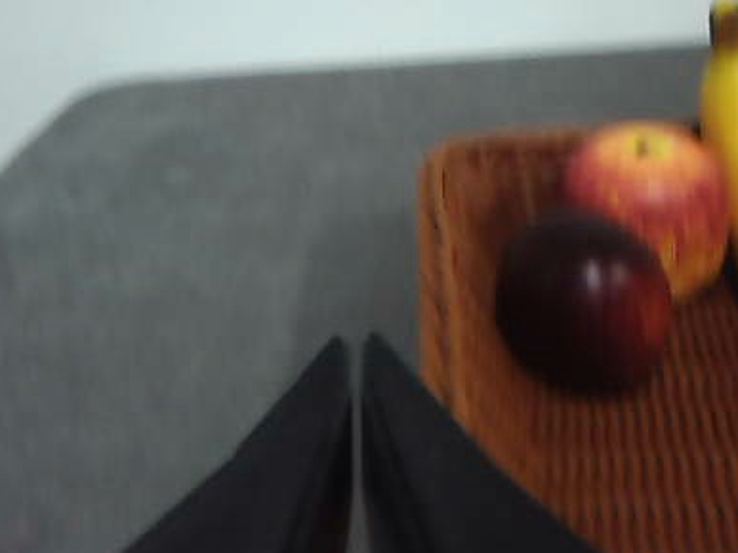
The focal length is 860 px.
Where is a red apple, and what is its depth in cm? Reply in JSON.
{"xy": [641, 172], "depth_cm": 34.5}
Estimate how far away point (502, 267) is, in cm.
32.7
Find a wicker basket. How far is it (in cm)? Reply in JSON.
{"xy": [710, 481], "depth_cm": 28.1}
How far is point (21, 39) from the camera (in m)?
0.719
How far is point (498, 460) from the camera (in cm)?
25.7
